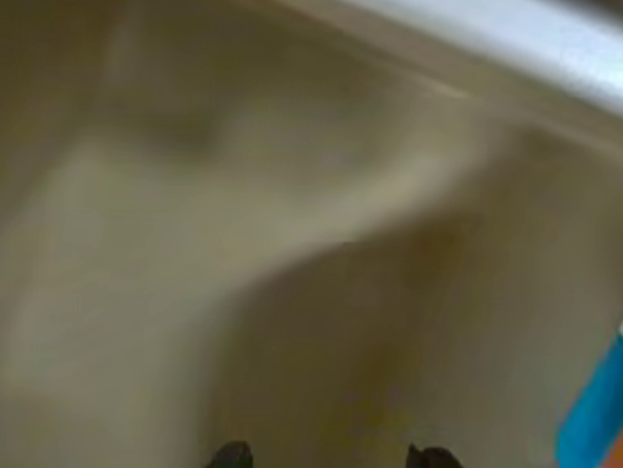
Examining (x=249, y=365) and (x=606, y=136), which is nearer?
(x=606, y=136)

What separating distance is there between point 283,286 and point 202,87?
4.2cm

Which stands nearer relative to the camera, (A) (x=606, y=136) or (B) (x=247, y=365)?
(A) (x=606, y=136)

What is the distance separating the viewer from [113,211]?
0.498 feet

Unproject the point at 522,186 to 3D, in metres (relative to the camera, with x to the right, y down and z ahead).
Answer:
(0.039, -0.009, 0.134)

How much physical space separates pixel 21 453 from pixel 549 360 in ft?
0.380

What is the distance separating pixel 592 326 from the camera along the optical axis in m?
0.135

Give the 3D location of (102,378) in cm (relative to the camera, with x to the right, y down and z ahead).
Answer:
(-4.4, 3.1, 15.9)

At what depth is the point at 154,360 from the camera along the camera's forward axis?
0.510 ft

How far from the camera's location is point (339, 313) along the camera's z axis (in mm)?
145

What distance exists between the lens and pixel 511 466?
0.143 meters

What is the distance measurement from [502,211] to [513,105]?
0.020 m

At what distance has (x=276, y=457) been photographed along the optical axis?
0.153 meters

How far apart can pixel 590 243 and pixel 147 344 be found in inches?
3.58

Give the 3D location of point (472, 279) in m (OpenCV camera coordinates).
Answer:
(0.031, 0.009, 0.139)

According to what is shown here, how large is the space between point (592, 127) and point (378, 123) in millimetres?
39

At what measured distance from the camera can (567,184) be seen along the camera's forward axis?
0.132m

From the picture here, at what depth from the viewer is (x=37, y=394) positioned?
6.41 inches

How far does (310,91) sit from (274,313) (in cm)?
4.4

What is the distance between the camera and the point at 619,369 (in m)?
0.124
